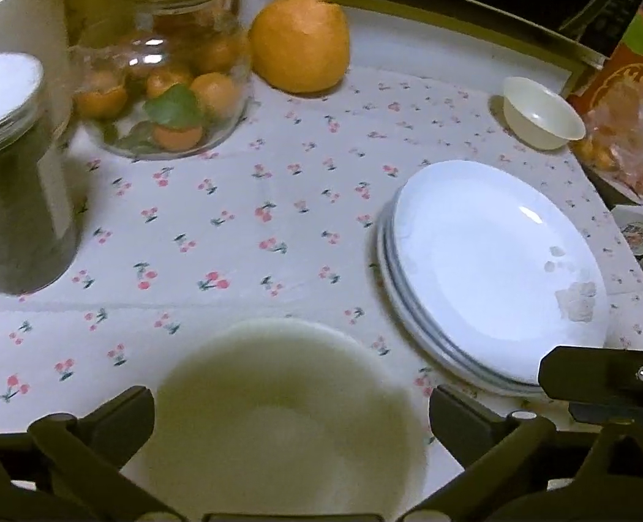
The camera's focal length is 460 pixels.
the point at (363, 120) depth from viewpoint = 40cm
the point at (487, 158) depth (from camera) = 43cm
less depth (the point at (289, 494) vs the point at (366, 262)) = the point at (289, 494)
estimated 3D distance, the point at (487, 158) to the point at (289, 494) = 36cm
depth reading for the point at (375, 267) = 30cm
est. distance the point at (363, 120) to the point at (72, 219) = 27cm
